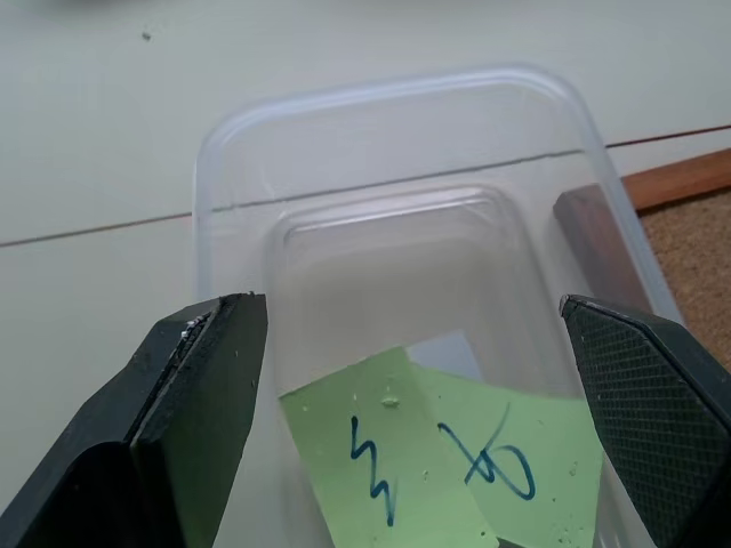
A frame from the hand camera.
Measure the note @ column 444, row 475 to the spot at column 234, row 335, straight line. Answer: 8.5 cm
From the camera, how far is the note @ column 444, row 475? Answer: 13.3 cm
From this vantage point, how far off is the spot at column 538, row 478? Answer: 13.7 cm
